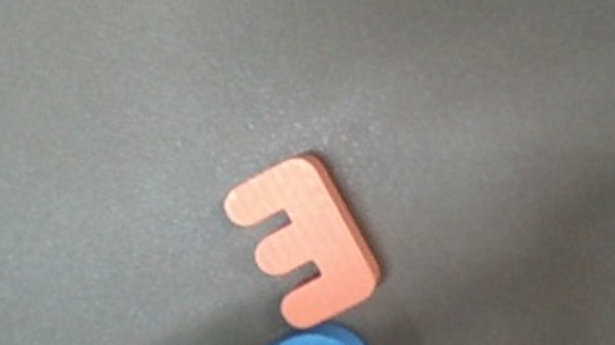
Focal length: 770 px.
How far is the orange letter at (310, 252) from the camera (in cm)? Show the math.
True span ~ 3.1 cm
Endpoints: (266, 172), (342, 310)
Span in the image = sqrt((342 - 266)**2 + (310 - 172)**2) = 158 px
Distance = focal length * true span / span in the image = 770 * 3.1 / 158 = 15.1 cm
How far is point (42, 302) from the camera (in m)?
0.164
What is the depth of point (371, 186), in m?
0.154
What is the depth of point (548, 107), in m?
0.148
